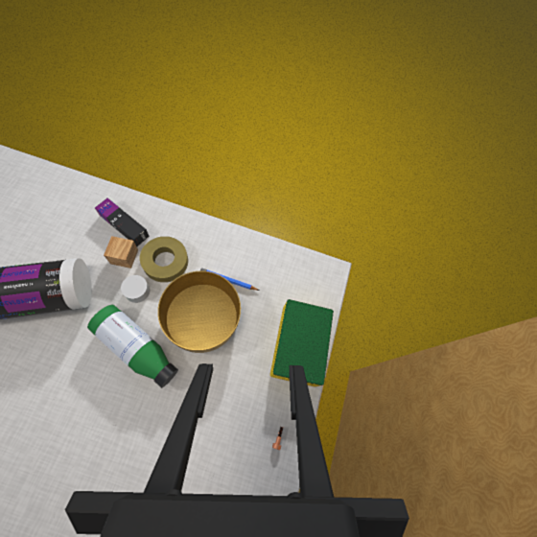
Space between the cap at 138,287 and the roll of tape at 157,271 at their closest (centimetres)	0.9
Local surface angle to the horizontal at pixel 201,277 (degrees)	86
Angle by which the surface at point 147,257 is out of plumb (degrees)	89
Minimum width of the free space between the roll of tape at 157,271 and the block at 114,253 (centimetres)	1.1
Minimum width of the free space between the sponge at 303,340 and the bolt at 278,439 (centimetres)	5.9
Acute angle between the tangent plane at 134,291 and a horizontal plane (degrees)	1
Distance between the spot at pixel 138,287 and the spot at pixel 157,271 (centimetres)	3.4
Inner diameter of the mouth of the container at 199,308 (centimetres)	10.6
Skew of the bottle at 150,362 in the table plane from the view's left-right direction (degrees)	39
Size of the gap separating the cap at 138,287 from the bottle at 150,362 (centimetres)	1.8
